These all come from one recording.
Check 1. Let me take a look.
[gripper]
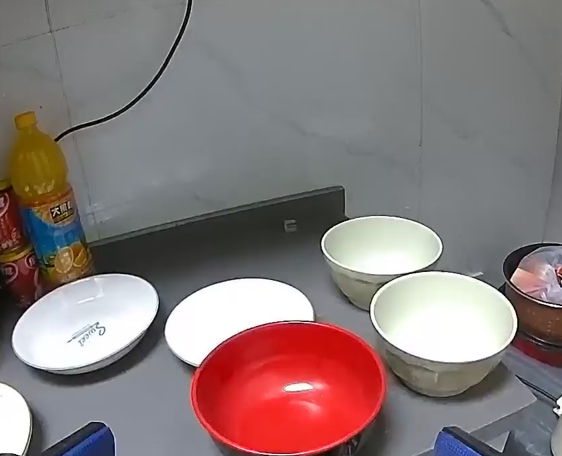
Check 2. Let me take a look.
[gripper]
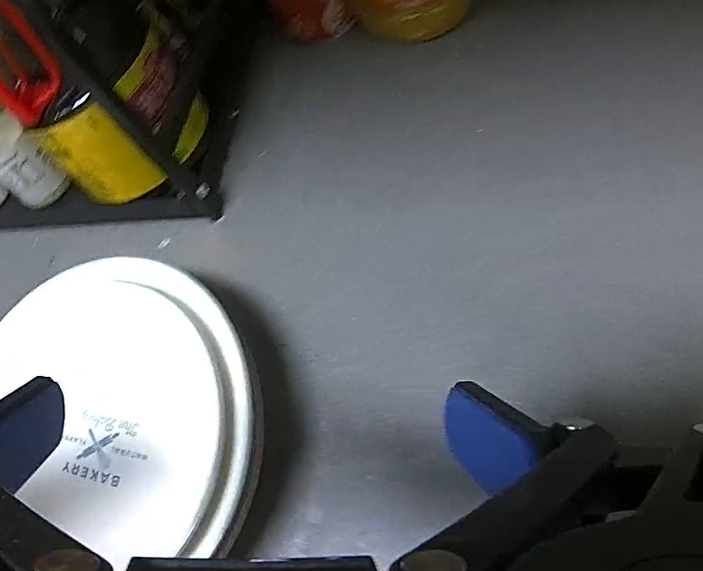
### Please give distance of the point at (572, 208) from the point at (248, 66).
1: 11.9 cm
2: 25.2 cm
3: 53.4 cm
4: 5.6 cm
2

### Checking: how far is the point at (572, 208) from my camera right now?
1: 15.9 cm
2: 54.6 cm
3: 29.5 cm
3

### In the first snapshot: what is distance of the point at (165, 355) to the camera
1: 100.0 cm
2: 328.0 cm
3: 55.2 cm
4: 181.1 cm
3

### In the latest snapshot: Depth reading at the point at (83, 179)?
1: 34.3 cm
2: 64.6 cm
1

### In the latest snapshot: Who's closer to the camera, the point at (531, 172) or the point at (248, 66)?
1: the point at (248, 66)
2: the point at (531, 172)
2

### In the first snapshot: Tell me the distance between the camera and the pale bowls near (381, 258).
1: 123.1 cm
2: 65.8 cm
2

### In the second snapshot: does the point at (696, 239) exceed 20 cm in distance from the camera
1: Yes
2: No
1

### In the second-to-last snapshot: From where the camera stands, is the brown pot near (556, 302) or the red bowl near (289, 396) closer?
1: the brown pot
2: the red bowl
2

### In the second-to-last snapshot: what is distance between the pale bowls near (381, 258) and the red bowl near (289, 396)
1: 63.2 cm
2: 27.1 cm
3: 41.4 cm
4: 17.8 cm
2

